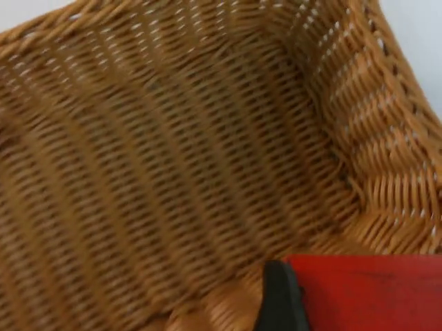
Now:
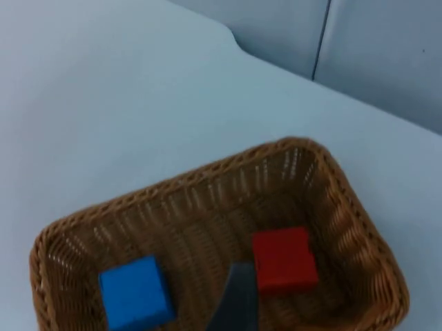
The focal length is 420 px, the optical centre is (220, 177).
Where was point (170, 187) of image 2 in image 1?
[56, 28]
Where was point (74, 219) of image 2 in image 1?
out of view
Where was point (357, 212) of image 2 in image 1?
[394, 65]
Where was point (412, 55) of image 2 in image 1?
out of view
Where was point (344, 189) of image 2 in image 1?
[373, 24]
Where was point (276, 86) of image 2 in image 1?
out of view
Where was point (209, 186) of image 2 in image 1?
[134, 25]
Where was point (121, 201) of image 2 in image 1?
out of view
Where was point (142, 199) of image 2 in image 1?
[4, 53]
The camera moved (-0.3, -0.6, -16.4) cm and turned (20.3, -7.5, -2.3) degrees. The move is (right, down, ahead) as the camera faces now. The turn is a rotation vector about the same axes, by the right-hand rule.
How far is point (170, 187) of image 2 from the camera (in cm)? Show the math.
Match in image 1: (56, 28)
Lens distortion: small
With the camera's turn undone = (56, 28) rotated by (-20.3, 7.5, 2.3) degrees = (127, 181)
Parallax in x = 127 - 170 = -43 px
Pixels from centre = 127 - 220 = -93 px
Depth = (focal length · move right - pixels from centre · move ahead) / parallax = (420 · (-0.3) - (-93) · (-16.4)) / (-43) = (-126 - 1525.2) / (-43) = -1651.2 / (-43) = 38.4 cm
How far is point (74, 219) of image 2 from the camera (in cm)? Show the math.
Match in image 1: out of view, so can't triangulate
Estimated depth ≈ 38.4 cm
